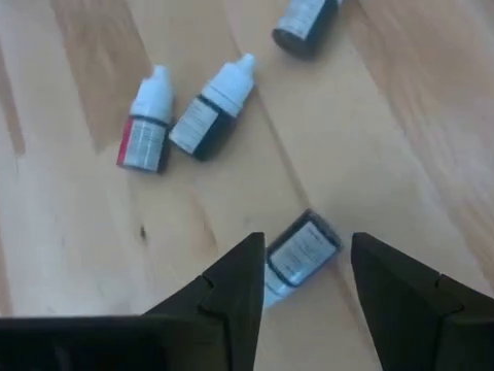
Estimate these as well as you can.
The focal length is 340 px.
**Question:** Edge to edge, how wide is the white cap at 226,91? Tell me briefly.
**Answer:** The breadth of the white cap at 226,91 is about 1.4 cm.

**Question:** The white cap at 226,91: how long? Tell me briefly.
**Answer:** Lengthwise, the white cap at 226,91 comes in at around 2.6 cm.

